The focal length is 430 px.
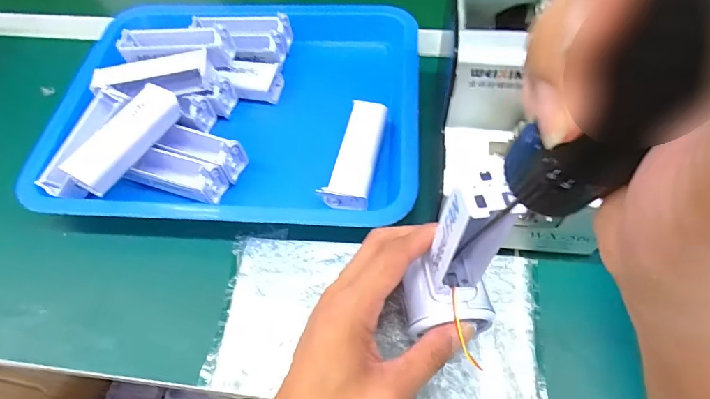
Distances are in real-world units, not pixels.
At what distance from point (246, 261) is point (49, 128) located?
22.1 cm

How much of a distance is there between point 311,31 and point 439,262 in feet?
1.084

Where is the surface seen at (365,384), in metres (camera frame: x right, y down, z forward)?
(0.006, 0.102, 0.238)

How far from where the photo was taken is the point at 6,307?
770 mm

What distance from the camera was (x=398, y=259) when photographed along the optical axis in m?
0.259

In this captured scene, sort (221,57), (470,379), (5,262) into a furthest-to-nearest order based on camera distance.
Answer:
(5,262) > (221,57) > (470,379)

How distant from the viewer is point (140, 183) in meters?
0.372

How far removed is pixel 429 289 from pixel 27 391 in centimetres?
71.3

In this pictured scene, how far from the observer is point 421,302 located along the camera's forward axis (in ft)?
0.907

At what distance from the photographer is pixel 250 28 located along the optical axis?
430mm

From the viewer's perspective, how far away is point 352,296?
0.247m

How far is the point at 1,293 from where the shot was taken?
760 millimetres

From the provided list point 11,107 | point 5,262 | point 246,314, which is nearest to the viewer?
point 246,314

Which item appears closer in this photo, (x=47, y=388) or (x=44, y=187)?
(x=44, y=187)

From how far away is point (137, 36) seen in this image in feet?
1.402

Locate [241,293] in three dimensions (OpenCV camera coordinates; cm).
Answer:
(-8.7, 7.2, 33.2)

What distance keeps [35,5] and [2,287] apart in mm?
543

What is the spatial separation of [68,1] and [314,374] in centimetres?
103.7

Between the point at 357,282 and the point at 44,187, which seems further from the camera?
the point at 44,187

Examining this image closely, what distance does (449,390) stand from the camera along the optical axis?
0.933ft

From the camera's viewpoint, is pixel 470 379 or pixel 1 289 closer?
pixel 470 379

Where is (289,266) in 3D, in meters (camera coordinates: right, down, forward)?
(-0.052, 0.053, 0.343)

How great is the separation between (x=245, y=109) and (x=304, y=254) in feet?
0.583
